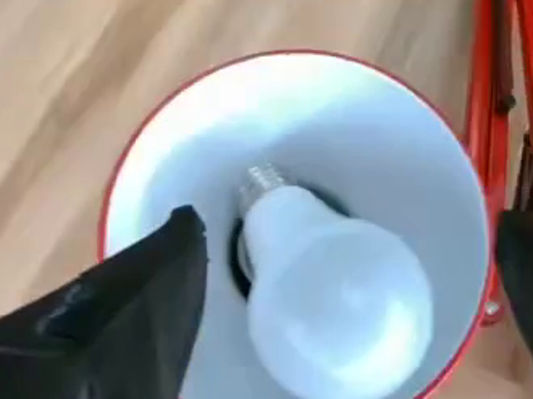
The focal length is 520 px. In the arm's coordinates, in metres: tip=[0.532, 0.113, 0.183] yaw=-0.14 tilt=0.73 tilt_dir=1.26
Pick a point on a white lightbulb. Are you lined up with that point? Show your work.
White lightbulb: at (338, 294)
Where the gripper would land, going straight down: (321, 258)
Offset right in the image ≈ 0.004 m
Offset up in the image ≈ -0.009 m
Image right, in the arm's axes = (cos(yaw), sin(yaw)) = (cos(-0.14), sin(-0.14)) = (0.990, -0.140)
Image up, in the arm's axes = (-sin(yaw), cos(yaw)) = (0.140, 0.990)
Move = offset right * image right + offset up * image up = 0.004 * (0.990, -0.140) + (-0.009) * (0.140, 0.990) = (0.003, -0.009) m
New position = tip + move = (0.532, 0.113) + (0.003, -0.009) = (0.535, 0.104) m
Length of the move = sqrt(0.003^2 + (-0.009)^2) = 0.009 m
Lined up (within 0.02 m)? 0.009 < 0.02, so yes
